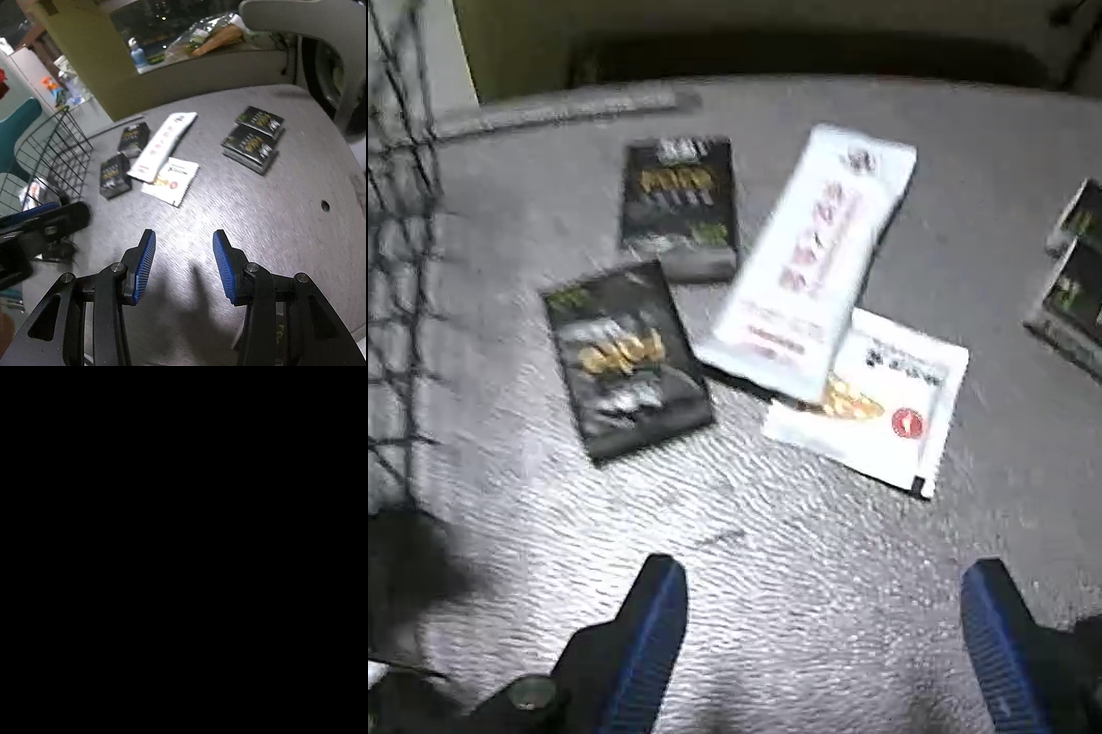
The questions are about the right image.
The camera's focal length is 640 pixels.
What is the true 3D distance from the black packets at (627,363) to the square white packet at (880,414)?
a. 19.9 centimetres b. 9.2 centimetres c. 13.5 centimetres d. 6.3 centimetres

b

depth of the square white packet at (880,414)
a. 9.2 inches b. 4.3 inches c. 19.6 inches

a

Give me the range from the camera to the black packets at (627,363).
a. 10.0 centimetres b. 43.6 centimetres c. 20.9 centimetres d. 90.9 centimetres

c

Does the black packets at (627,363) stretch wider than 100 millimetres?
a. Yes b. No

b

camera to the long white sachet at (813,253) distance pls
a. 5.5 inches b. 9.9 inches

b

